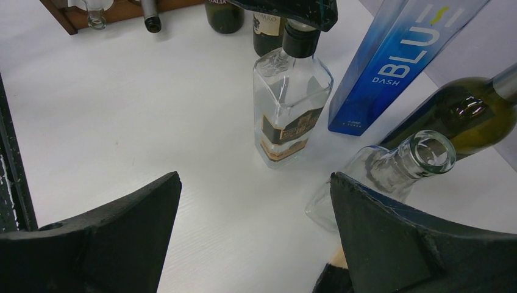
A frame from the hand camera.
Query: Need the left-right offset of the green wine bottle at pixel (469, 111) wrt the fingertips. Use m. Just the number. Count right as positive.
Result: 0.195
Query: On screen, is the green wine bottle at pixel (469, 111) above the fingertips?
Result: yes
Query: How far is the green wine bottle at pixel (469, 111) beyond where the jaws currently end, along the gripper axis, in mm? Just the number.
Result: 95
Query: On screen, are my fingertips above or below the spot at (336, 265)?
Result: above
